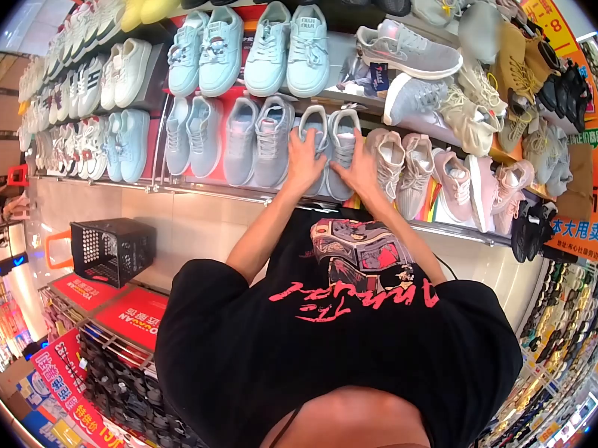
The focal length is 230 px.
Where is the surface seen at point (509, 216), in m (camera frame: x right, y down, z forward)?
(0.721, -0.025, 0.539)

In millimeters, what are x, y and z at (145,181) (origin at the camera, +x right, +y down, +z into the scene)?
(-520, -144, 640)

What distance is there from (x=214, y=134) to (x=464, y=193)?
2.398ft

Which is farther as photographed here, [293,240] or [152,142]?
[152,142]

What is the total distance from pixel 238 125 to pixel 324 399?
555 millimetres

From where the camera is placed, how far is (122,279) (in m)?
1.108

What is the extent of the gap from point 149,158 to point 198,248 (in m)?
1.168

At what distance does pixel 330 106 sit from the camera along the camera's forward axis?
1.808 ft

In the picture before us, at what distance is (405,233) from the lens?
41.9 cm

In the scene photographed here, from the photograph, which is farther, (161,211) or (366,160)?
(161,211)

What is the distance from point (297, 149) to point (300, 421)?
473 millimetres

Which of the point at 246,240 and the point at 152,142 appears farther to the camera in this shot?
the point at 152,142

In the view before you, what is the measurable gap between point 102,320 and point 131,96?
1313 mm

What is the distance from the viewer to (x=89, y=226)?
1.037 m

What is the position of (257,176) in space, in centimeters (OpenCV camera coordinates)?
(-11.1, -12.6, 60.0)

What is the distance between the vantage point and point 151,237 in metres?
1.458

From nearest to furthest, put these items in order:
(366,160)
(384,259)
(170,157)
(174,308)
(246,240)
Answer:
(174,308), (384,259), (246,240), (366,160), (170,157)

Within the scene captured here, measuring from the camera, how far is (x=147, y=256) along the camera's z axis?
1.404 m

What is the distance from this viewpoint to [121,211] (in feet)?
4.947

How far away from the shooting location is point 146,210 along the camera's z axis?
1.529 metres

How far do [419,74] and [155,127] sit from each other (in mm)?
760

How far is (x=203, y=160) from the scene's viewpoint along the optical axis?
0.576 metres

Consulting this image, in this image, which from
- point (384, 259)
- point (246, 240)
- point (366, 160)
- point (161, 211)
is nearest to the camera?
point (384, 259)
